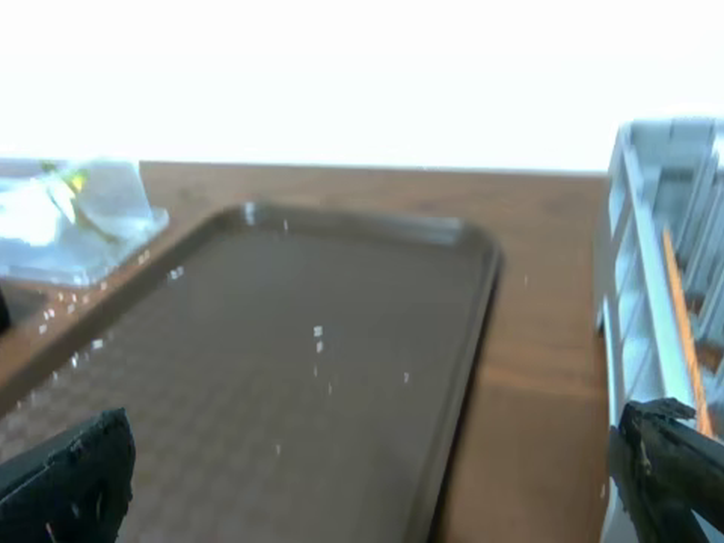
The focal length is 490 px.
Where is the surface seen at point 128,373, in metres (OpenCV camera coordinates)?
(-0.166, 0.073, 0.348)

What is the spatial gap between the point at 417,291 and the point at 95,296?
286 millimetres

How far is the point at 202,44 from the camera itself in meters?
0.62

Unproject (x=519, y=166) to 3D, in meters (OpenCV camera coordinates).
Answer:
(0.187, -0.125, 0.580)

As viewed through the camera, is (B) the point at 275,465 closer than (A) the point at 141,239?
Yes

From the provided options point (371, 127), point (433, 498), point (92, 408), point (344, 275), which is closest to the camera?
point (433, 498)

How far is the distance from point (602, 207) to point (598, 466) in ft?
0.84

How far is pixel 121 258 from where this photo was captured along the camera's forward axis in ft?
1.57

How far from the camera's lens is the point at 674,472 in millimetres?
73

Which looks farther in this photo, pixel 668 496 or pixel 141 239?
pixel 141 239

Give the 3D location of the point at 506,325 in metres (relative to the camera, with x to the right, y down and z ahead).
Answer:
(0.105, 0.039, 0.358)

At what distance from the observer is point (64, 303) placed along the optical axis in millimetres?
432

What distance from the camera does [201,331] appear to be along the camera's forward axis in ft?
1.25

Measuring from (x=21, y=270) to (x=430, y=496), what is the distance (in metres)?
0.44

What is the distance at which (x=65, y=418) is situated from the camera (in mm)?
318

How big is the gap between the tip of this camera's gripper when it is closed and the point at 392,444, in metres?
0.20

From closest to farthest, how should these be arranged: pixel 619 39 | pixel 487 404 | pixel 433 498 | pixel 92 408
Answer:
pixel 433 498, pixel 487 404, pixel 92 408, pixel 619 39

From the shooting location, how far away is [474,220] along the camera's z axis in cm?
48.9

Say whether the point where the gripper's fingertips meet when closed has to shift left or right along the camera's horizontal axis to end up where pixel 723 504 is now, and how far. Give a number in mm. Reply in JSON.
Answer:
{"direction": "right", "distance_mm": 47}

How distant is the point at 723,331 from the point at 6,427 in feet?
1.51

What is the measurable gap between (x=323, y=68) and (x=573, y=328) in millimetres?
425

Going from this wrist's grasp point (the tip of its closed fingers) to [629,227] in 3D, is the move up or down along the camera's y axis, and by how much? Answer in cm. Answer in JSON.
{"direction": "up", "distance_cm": 6.1}

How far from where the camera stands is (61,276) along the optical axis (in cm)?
45.7

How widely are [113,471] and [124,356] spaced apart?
0.992 ft

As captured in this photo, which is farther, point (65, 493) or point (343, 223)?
point (343, 223)

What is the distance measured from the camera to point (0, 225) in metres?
0.46

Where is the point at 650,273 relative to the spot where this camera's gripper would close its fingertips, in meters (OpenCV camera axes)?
(0.132, -0.033, 0.127)
